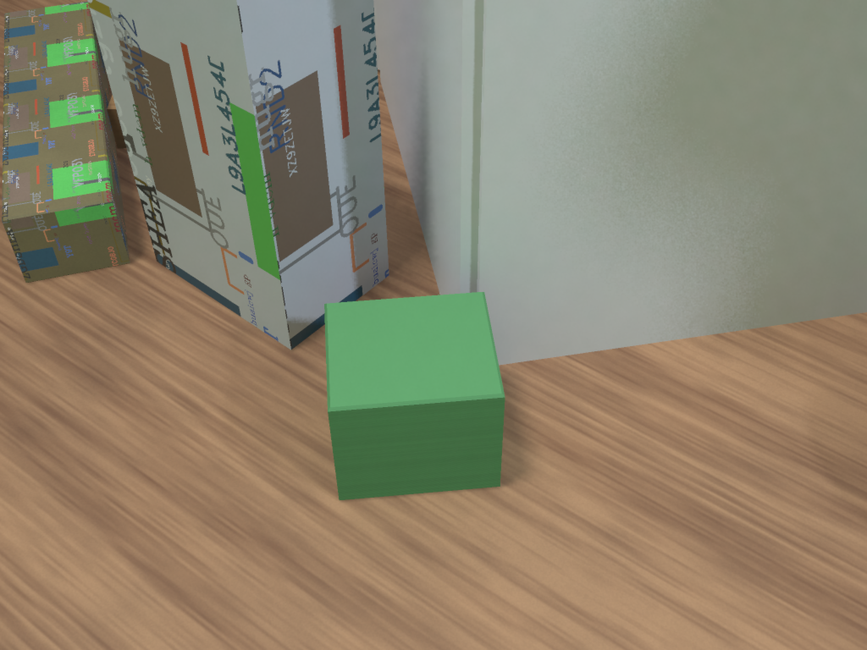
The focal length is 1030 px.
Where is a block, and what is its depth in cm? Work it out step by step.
Pixel: (413, 395)
Endpoints: (408, 297), (423, 493)
Apparent size = sqrt((423 - 408)^2 + (493 - 297)^2) = 197 px
Real size: about 7.1 cm
Distance from the camera = focal length * real size / apparent size = 1030 * 7.1 / 197 = 37.1 cm
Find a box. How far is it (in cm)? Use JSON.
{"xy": [59, 146], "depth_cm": 47.1}
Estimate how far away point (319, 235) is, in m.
0.406
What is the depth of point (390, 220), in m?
0.488
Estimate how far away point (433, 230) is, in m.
0.442
